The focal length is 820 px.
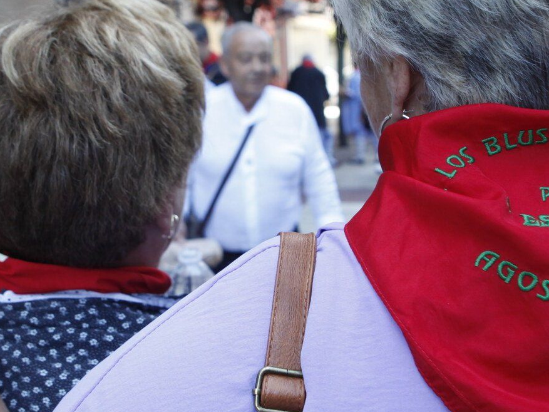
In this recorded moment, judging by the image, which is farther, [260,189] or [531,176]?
[260,189]

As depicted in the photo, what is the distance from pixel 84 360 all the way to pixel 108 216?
0.23 metres

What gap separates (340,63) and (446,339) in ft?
51.1

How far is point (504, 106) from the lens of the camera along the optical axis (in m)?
0.82

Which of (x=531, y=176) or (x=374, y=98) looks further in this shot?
(x=374, y=98)

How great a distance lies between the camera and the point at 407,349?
2.54 feet

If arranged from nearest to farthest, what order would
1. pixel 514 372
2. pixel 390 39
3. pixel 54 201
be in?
pixel 514 372, pixel 390 39, pixel 54 201

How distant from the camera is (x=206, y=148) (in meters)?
3.86

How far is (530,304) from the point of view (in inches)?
29.1

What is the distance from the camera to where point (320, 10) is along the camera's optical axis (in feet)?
39.4

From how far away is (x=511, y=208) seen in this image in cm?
78

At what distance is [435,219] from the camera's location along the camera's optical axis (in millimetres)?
778

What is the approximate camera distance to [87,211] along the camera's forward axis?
1.29 meters

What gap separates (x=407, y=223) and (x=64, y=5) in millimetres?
870

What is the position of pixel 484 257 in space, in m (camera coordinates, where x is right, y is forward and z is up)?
(0.19, 0.76, -0.05)

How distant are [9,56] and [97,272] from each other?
1.23ft

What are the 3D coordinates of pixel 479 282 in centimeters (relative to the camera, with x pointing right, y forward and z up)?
(19, 76, -7)

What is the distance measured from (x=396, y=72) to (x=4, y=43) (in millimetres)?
711

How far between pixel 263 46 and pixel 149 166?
9.66ft

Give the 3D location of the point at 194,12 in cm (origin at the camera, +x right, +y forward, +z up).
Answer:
(-125, 1264, 302)

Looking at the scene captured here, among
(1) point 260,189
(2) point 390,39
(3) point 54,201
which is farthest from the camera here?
(1) point 260,189

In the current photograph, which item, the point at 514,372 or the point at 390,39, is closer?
the point at 514,372

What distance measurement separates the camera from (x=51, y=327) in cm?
124
